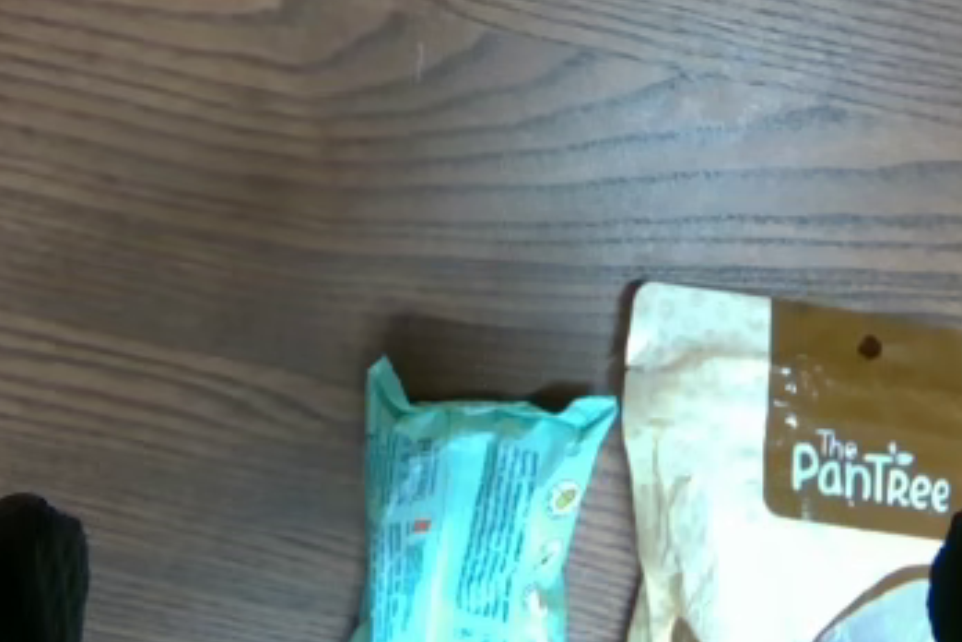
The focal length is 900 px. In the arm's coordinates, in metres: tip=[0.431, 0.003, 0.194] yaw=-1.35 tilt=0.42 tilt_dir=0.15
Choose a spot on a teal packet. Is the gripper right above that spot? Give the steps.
Teal packet: pixel (476, 474)
Spot straight below the gripper: (476, 311)
Gap right in the picture ≈ 0.000 m
Gap up in the picture ≈ -0.045 m
Picture right, in the arm's axes = (cos(yaw), sin(yaw)) = (cos(-1.35), sin(-1.35)) = (0.219, -0.976)
Picture up, in the arm's axes = (-sin(yaw), cos(yaw)) = (0.976, 0.219)
Move = gap right · picture right + gap up · picture up = 0.000 · (0.219, -0.976) + (-0.045) · (0.976, 0.219) = (-0.044, -0.010) m
New position = tip + move = (0.431, 0.003) + (-0.044, -0.010) = (0.387, -0.007) m
Length of the move = √((-0.044)² + (-0.010)²) = 0.045 m
Lined up (within 0.02 m)? 0.045 ≥ 0.02, so no
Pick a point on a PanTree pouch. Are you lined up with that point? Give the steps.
PanTree pouch: pixel (825, 424)
Spot straight below the gripper: (476, 311)
Gap right in the picture ≈ 0.107 m
Gap up in the picture ≈ -0.031 m
Picture right, in the arm's axes = (cos(yaw), sin(yaw)) = (cos(-1.35), sin(-1.35)) = (0.219, -0.976)
Picture up, in the arm's axes = (-sin(yaw), cos(yaw)) = (0.976, 0.219)
Move = gap right · picture right + gap up · picture up = 0.107 · (0.219, -0.976) + (-0.031) · (0.976, 0.219) = (-0.007, -0.111) m
New position = tip + move = (0.431, 0.003) + (-0.007, -0.111) = (0.424, -0.108) m
Length of the move = √((-0.007)² + (-0.111)²) = 0.111 m
Lined up (within 0.02 m)? 0.111 ≥ 0.02, so no
